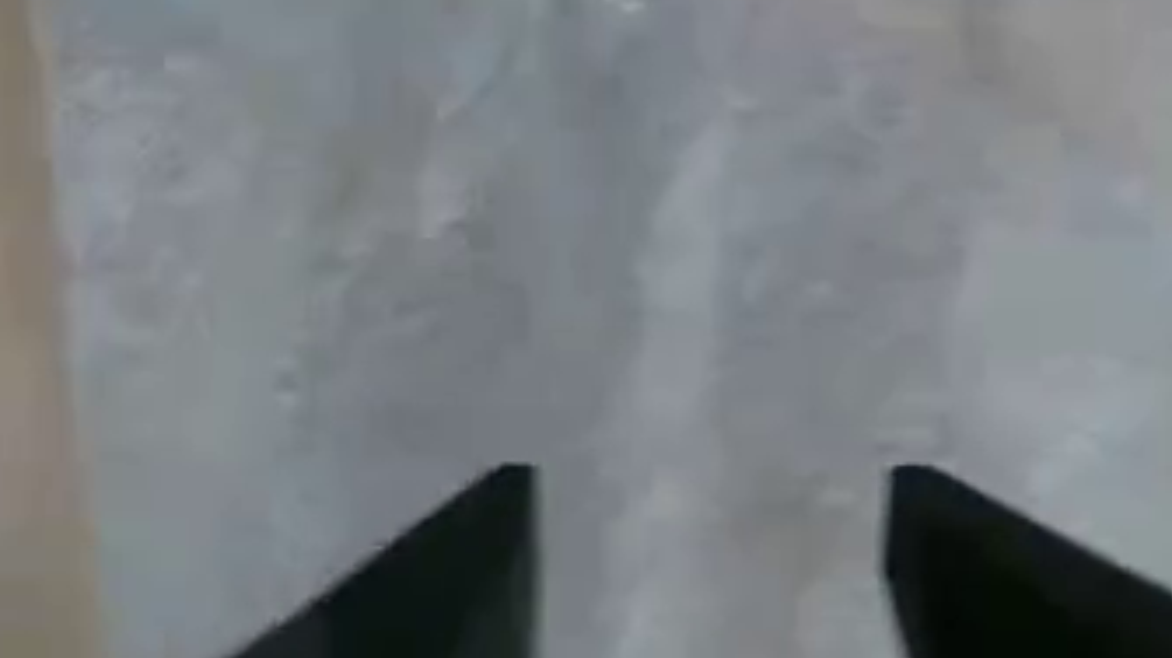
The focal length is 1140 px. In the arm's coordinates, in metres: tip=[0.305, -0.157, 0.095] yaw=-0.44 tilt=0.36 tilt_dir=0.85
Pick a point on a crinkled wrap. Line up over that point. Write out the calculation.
Crinkled wrap: pixel (715, 134)
Going straight down, the gripper lands at: (620, 421)
Error right in the picture: about 0.018 m
Error up in the picture: about 0.053 m
Picture right, in the arm's axes = (cos(yaw), sin(yaw)) = (cos(-0.44), sin(-0.44)) = (0.905, -0.426)
Picture up, in the arm's axes = (-sin(yaw), cos(yaw)) = (0.426, 0.905)
Move = error right * picture right + error up * picture up = 0.018 * (0.905, -0.426) + 0.053 * (0.426, 0.905) = (0.039, 0.040) m
Goal = tip + move = (0.305, -0.157) + (0.039, 0.040) = (0.344, -0.117) m
Distance to move = sqrt(0.039^2 + 0.040^2) = 0.056 m
Lined up before moving (within 0.02 m)? 0.056 >= 0.02, so no
